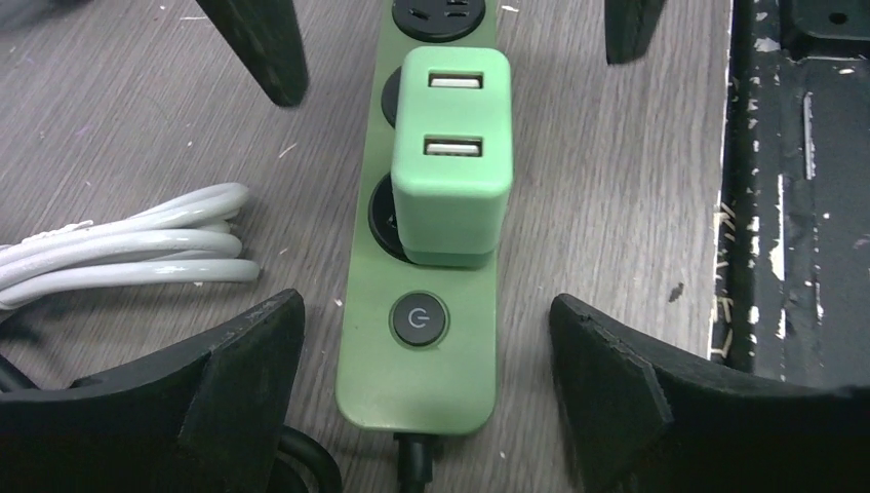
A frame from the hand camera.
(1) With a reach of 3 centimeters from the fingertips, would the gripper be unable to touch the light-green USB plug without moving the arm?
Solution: yes
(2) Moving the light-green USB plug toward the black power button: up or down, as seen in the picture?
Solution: down
